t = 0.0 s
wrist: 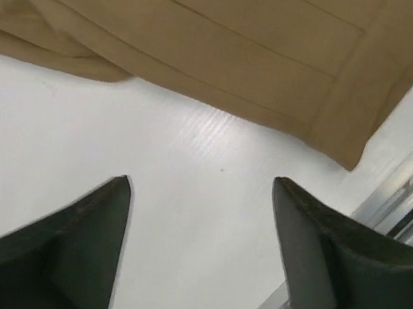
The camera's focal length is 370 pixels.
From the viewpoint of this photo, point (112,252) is 123mm away.
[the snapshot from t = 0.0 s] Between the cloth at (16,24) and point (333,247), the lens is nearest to point (333,247).
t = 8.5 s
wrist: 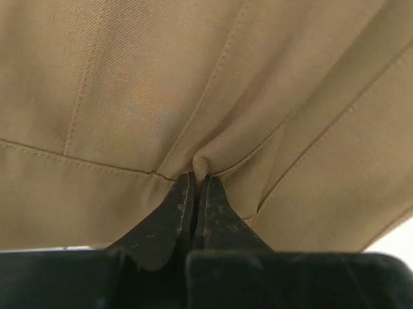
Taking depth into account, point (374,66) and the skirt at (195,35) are 67mm apart.
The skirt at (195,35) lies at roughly 119mm from the camera.
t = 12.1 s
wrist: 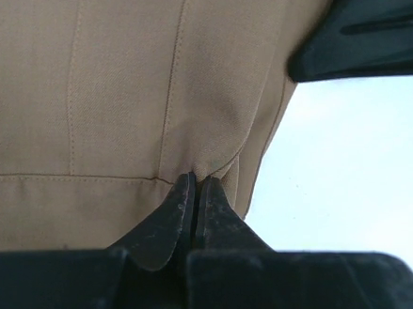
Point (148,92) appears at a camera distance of 163mm.
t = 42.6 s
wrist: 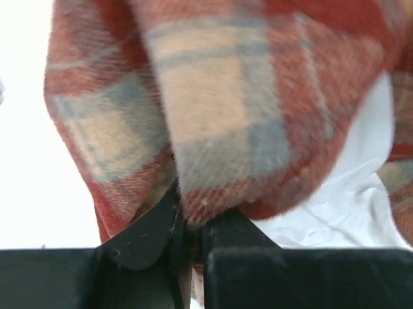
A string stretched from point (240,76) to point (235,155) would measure 22mm.
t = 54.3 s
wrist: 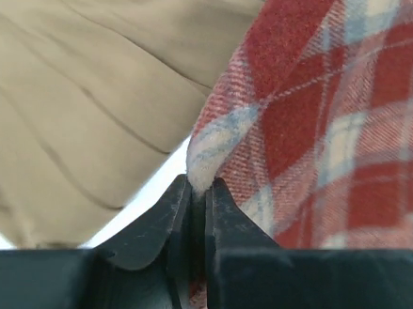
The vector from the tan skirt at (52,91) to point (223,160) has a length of 168mm.
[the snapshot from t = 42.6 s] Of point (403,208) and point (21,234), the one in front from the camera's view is point (403,208).
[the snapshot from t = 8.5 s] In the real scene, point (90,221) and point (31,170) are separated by 29mm, point to point.
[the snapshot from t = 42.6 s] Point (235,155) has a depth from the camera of 95mm.
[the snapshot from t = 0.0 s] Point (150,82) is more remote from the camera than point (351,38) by 46mm.
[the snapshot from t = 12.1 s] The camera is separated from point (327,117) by 226mm.
